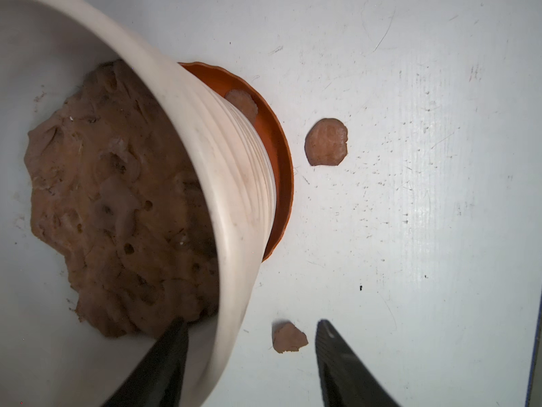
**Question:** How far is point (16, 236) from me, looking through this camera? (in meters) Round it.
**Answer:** Maybe 0.16 meters.

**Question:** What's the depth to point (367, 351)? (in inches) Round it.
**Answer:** The camera is 10 inches from point (367, 351).

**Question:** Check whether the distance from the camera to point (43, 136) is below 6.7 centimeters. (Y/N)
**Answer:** N

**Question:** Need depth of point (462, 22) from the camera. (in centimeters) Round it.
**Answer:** 20 centimeters from the camera.

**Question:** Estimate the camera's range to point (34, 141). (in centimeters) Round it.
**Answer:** About 15 centimeters.

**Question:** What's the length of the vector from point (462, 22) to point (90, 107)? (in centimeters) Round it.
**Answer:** It comes to 29 centimeters.

